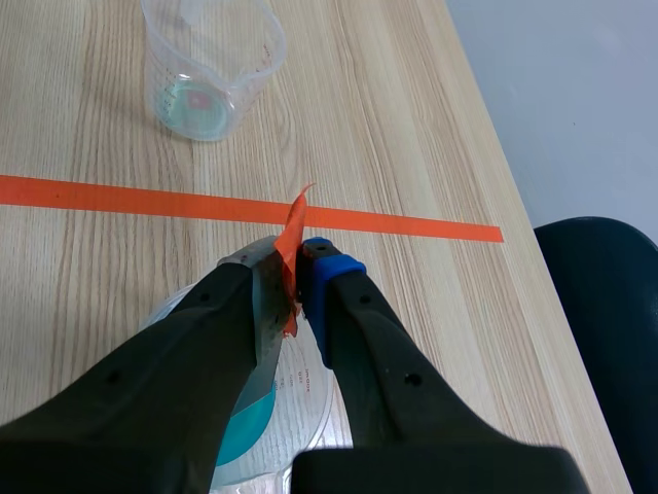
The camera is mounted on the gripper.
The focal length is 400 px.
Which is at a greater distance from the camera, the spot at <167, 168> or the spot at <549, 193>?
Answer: The spot at <549, 193>.
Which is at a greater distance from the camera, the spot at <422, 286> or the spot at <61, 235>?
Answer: The spot at <422, 286>.
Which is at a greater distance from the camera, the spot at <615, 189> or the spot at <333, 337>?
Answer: The spot at <615, 189>.
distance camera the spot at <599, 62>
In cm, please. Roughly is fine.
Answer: ~77 cm.
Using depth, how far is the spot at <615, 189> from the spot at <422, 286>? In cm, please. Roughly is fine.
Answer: ~83 cm.
